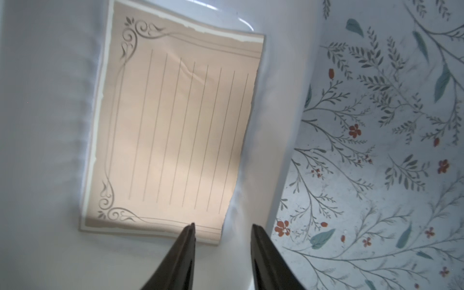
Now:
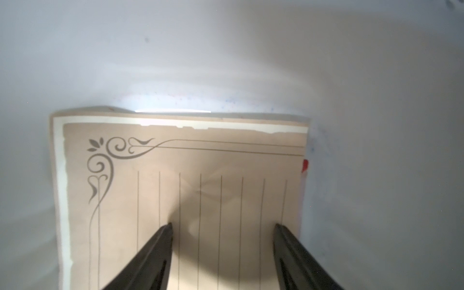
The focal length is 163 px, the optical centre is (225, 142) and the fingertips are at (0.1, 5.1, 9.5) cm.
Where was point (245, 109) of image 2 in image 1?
[228, 24]
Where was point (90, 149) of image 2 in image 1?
[125, 23]
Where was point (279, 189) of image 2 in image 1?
[242, 79]
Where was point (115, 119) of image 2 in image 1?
[143, 7]
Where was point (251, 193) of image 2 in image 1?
[225, 80]
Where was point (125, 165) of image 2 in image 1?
[145, 42]
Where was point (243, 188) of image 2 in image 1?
[220, 75]
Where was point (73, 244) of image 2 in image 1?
[105, 83]
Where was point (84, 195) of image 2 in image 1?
[118, 53]
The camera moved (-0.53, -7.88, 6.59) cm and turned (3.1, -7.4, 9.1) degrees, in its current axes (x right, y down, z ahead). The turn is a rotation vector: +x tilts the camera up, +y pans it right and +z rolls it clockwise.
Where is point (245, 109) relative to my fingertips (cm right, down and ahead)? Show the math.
Same point in image 1: (228, 24)
Lens distortion: small, but non-square pixels can throw off triangulation
Estimated depth ~ 9.2 cm
Right of the camera ~ 1.1 cm
Down from the camera ~ -1.7 cm
Offset = (right, down, depth) - fingertips = (1.1, -1.7, 9.2) - (0.1, 5.1, 9.5) = (1.0, -6.8, -0.3) cm
Would the fingertips close on that exact spot? no
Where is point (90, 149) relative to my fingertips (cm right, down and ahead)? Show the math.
Same point in image 1: (125, 23)
Lens distortion: small, but non-square pixels can throw off triangulation
Estimated depth ~ 9.3 cm
Right of the camera = (x - centre x) * depth / focal length = (90 - 225) * 9.3 / 163 = -7.7 cm
Down from the camera = (y - centre y) * depth / focal length = (149 - 142) * 9.3 / 163 = 0.4 cm
Offset = (right, down, depth) - fingertips = (-7.7, 0.4, 9.3) - (0.1, 5.1, 9.5) = (-7.8, -4.7, -0.2) cm
Would the fingertips close on that exact spot? no
